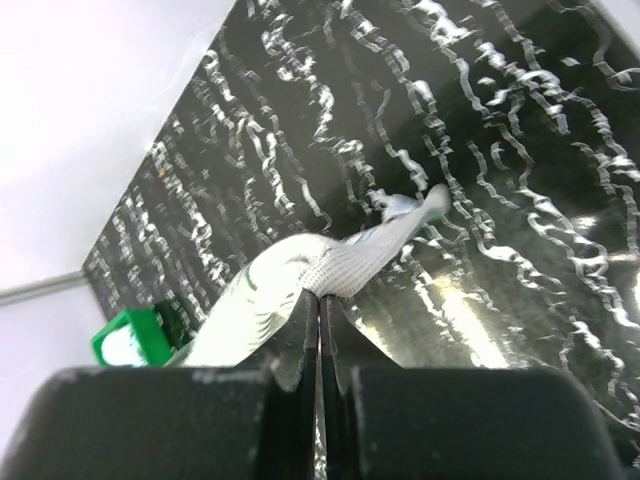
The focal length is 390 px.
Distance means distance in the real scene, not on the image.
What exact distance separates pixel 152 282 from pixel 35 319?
0.37 metres

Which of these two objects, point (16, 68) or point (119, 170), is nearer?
point (16, 68)

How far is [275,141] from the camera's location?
1.791 feet

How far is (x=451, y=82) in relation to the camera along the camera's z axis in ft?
1.29

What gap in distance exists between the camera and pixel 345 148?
0.48 metres

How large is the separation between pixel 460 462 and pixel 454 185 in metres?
0.41

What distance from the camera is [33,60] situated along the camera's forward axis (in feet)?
1.51

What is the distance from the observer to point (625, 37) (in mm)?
309

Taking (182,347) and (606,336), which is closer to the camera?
(606,336)

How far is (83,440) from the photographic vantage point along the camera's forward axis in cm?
3.0

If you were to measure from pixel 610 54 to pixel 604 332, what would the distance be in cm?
24.1

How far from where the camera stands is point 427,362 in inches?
18.64

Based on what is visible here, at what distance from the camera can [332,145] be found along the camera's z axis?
49.1 cm

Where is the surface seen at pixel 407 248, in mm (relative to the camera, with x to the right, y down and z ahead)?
(98, 5, 458)

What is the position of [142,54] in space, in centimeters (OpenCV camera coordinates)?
(-25.2, -26.3, 53.8)

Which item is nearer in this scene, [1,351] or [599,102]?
[599,102]

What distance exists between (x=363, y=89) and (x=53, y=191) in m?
0.59

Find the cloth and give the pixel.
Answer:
[340, 266]
